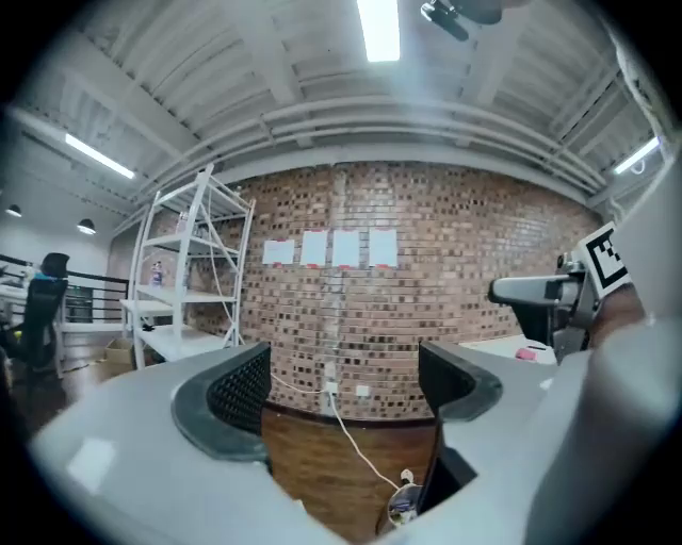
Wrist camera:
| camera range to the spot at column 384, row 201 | 1.29 m |
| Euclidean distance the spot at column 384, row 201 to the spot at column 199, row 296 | 1.67 m |
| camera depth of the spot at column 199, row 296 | 0.98 m |
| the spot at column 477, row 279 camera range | 1.09 m |
